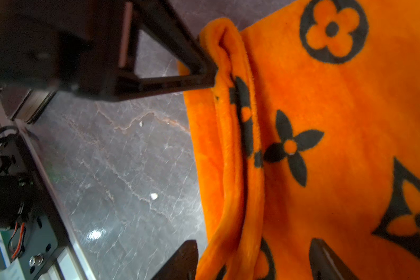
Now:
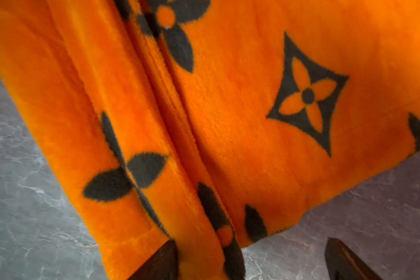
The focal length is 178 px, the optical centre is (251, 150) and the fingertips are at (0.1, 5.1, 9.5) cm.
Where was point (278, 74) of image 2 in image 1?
[386, 194]
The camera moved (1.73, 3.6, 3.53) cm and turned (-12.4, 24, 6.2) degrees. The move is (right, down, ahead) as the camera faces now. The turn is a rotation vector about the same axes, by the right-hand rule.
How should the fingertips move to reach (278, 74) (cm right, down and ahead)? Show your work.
Match in image 1: (386, 194)
Lens distortion: small, but non-square pixels can throw off triangulation
Depth by eye ≈ 11.3 cm
Right of the camera ≈ 1.8 cm
Down from the camera ≈ -4.5 cm
From the fingertips = (right, down, depth) − fingertips = (1.8, -4.5, 11.3) − (0.1, 5.1, 9.5) = (1.7, -9.6, 1.8) cm
Would closing now pinch that exact spot? no
